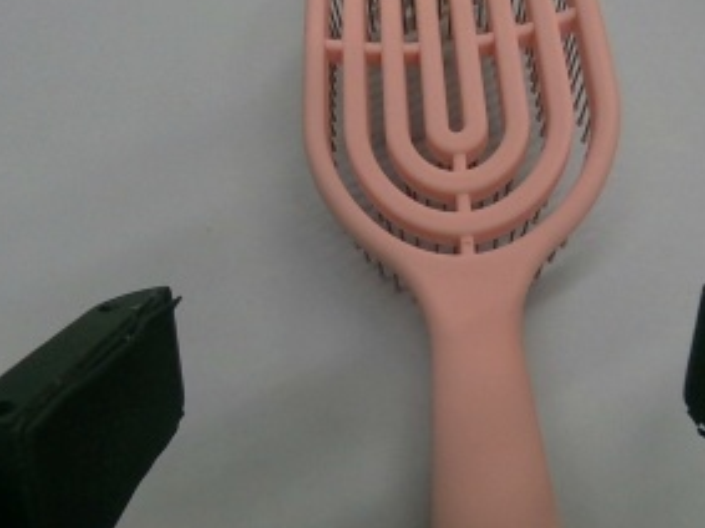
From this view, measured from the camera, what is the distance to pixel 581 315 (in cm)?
13.9

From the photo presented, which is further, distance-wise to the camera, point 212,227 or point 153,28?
point 153,28

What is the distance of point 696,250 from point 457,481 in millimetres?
98

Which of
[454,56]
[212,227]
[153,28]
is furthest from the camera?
[153,28]

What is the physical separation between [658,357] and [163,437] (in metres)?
0.118

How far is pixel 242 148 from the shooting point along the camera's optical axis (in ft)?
0.546

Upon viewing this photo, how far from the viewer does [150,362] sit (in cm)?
8.2

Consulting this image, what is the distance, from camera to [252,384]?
0.137 m

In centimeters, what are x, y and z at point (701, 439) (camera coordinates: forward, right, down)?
(12.5, 8.4, 4.2)

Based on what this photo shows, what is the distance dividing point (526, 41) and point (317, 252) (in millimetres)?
76

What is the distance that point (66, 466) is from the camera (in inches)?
2.50

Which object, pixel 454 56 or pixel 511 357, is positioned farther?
pixel 454 56

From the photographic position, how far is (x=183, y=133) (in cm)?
17.0

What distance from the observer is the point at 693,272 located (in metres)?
0.142

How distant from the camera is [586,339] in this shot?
13.7 centimetres

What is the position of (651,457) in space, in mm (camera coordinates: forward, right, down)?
(124, 71, 46)

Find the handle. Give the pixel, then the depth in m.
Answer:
[484, 412], 0.107 m

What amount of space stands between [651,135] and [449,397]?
10.9cm
